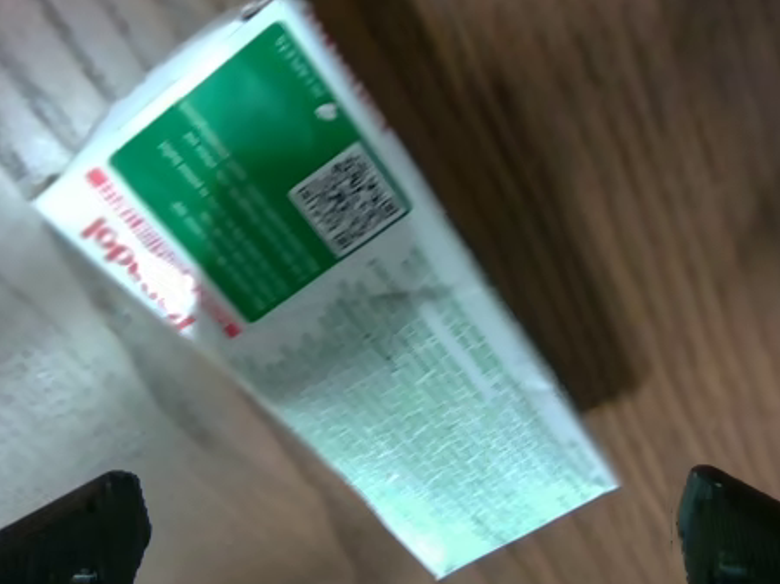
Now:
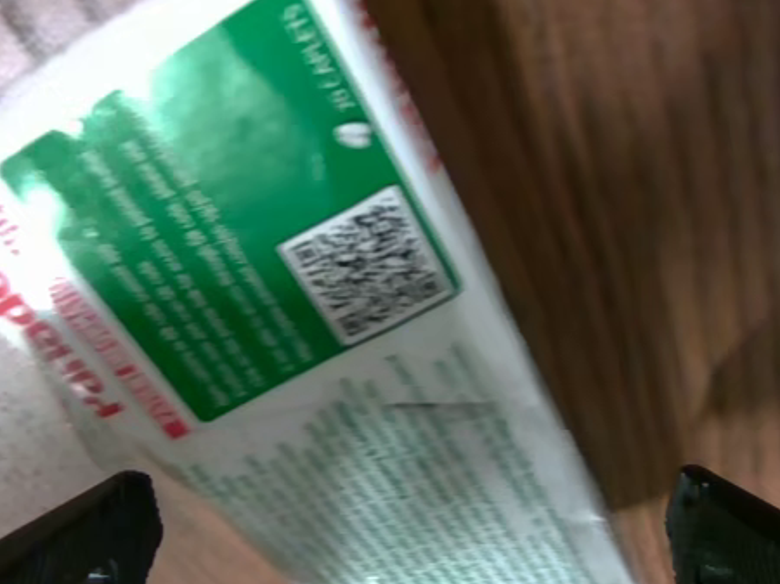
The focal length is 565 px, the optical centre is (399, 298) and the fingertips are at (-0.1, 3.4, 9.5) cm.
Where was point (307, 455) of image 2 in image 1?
[323, 342]
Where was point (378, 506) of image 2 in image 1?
[378, 379]
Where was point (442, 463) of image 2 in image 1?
[419, 339]
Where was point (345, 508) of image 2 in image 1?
[354, 382]
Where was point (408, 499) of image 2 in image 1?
[398, 371]
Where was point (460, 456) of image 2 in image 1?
[430, 333]
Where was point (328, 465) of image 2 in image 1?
[338, 348]
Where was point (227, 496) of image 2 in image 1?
[272, 381]
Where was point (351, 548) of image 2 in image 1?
[363, 416]
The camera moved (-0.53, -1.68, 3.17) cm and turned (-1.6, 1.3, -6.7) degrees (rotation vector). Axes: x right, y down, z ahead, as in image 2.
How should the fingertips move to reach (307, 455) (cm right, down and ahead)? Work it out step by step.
In image 1: (323, 342)
Lens distortion: small
Corrected for the turn = (323, 342) rotated by (1.6, -1.3, 6.7) degrees = (306, 316)
Disparity in y = 316 − 455 = -139 px
Pixels from centre = 316 − 298 = 18 px
Depth = (focal length × move down − pixels from centre × move ahead) ÷ disparity = (565 × (-1.68) − 18 × 3.17) ÷ (-139) = (-949.2 − 57.06) ÷ (-139) = -1006.26 ÷ (-139) = 7.2 cm
Right of the camera = (x − centre x) × depth ÷ focal length = (307 − 399) × 7.2 ÷ 565 = -1.2 cm
Down from the camera = (y − centre y) × depth ÷ focal length = (455 − 298) × 7.2 ÷ 565 = 2.0 cm
From the fingertips = (right, down, depth) − fingertips = (-1.2, 2.0, 7.2) − (-0.1, 3.4, 9.5) = (-1.1, -1.4, -2.3) cm
If I closed now, would that point be between the fingertips? no
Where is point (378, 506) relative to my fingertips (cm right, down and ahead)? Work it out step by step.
In image 1: (378, 379)
Lens distortion: small
Corrected for the turn = (378, 379) rotated by (1.6, -1.3, 6.7) degrees = (357, 359)
Disparity in y = 359 − 506 = -147 px
Pixels from centre = 359 − 298 = 61 px
Depth = (focal length × move down − pixels from centre × move ahead) ÷ disparity = (565 × (-1.68) − 61 × 3.17) ÷ (-147) = (-949.2 − 193.37) ÷ (-147) = -1142.57 ÷ (-147) = 7.8 cm
Right of the camera = (x − centre x) × depth ÷ focal length = (378 − 399) × 7.8 ÷ 565 = -0.3 cm
Down from the camera = (y − centre y) × depth ÷ focal length = (506 − 298) × 7.8 ÷ 565 = 2.9 cm
From the fingertips = (right, down, depth) − fingertips = (-0.3, 2.9, 7.8) − (-0.1, 3.4, 9.5) = (-0.2, -0.5, -1.7) cm
If I closed now, would that point be between the fingertips? maybe
